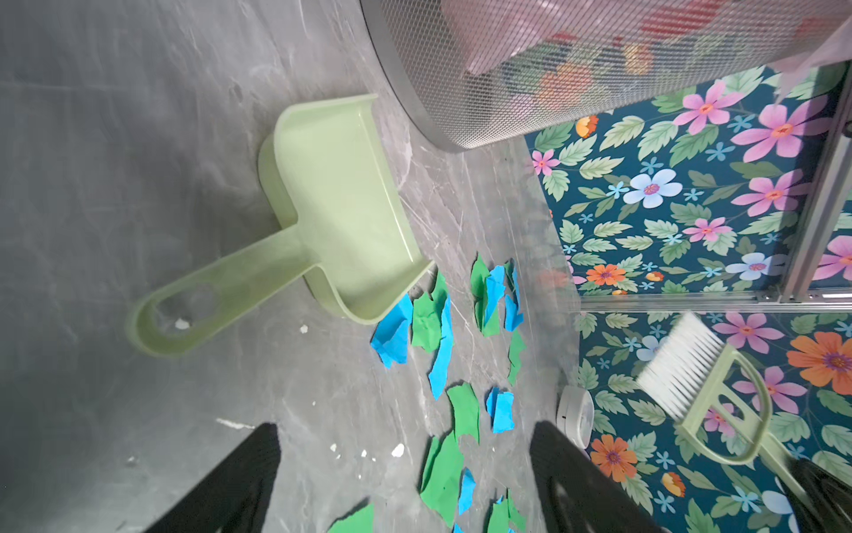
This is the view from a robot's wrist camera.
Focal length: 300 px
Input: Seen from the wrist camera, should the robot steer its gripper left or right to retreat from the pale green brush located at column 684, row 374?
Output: left
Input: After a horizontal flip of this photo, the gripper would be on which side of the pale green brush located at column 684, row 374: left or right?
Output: right
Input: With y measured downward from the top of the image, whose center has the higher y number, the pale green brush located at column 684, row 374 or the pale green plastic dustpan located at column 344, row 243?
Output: the pale green brush
